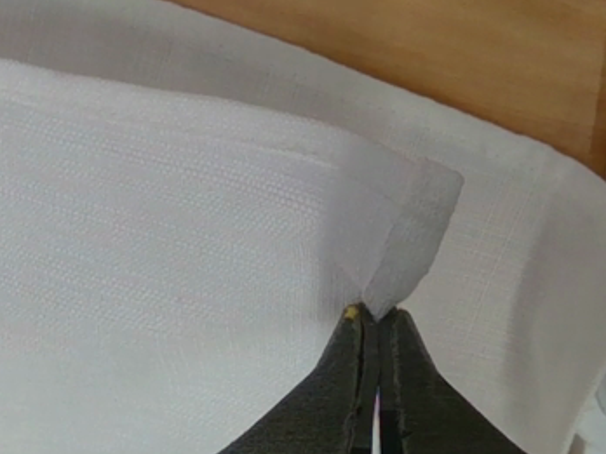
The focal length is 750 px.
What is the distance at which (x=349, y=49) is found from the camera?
20.7 cm

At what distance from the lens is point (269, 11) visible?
0.677 feet

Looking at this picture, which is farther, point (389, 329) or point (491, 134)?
point (491, 134)

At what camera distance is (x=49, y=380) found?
0.227 meters

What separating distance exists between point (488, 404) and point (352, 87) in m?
0.103

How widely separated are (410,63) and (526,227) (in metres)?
0.056

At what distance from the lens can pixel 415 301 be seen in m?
0.217

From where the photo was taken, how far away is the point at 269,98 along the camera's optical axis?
210 millimetres

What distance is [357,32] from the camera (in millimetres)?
205

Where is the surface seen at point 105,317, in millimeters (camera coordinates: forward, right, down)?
(215, -54, 25)

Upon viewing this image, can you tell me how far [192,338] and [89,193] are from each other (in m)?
0.047

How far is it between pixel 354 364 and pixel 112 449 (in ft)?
0.474

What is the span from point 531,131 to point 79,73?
0.127 metres

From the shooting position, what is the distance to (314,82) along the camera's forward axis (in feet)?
0.681

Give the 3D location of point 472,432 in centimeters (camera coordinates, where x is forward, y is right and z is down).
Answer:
(8.3, 1.9, 2.3)

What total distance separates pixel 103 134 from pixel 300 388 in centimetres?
12.1

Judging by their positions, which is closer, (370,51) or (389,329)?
(389,329)

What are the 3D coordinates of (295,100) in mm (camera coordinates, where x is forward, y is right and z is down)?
(209, -2, -35)

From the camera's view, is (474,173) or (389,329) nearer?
(389,329)

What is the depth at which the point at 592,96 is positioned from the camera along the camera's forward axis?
20.2 cm

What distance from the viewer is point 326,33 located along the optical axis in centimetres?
20.6
